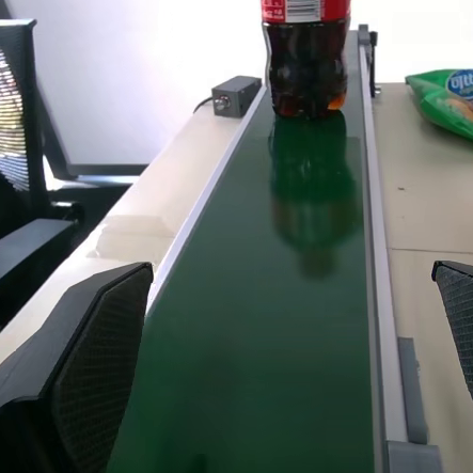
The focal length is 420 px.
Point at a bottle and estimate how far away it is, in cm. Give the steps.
Location: (305, 8)
Endpoints: (267, 46), (344, 46)
Span in the image = 344 - 267 = 77 px
Real span ≈ 5.4 cm
Distance = focal length · real span / span in the image = 420 · 5.4 / 77 = 29.5 cm
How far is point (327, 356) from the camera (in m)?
0.139
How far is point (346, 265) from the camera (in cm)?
17.5
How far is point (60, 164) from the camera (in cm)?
105.8
